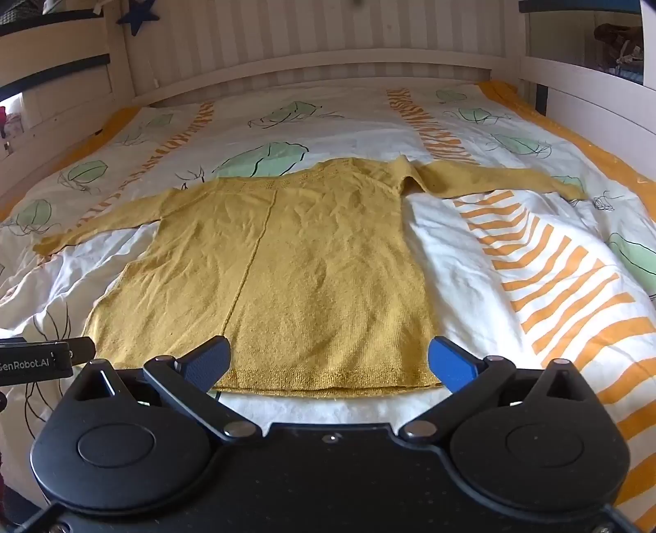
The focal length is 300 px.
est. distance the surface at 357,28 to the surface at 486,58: 21.9 inches.
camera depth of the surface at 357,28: 38.5 inches.
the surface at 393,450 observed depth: 2.0 inches.
